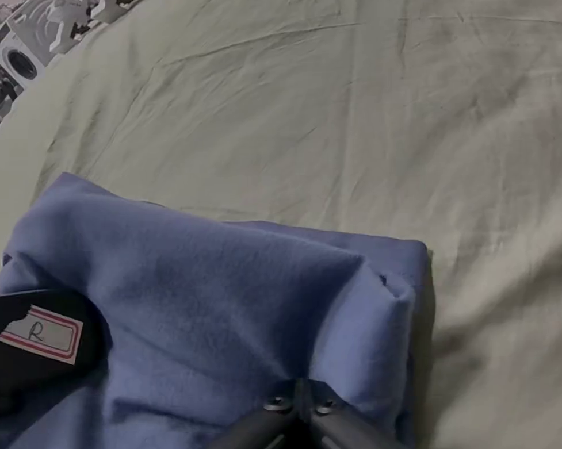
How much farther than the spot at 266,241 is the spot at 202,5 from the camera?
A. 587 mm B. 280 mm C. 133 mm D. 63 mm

B

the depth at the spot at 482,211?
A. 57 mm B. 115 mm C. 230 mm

B

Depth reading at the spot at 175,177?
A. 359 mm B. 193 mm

B

